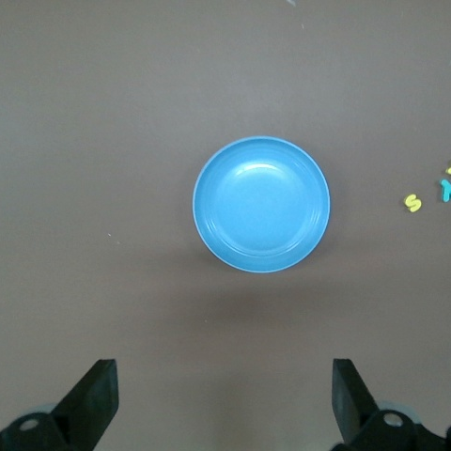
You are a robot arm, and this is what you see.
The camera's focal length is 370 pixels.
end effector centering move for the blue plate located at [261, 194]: 1.1 inches right / 3.2 inches up
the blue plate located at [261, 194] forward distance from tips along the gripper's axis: 14.9 inches
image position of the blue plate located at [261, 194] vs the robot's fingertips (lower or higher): higher
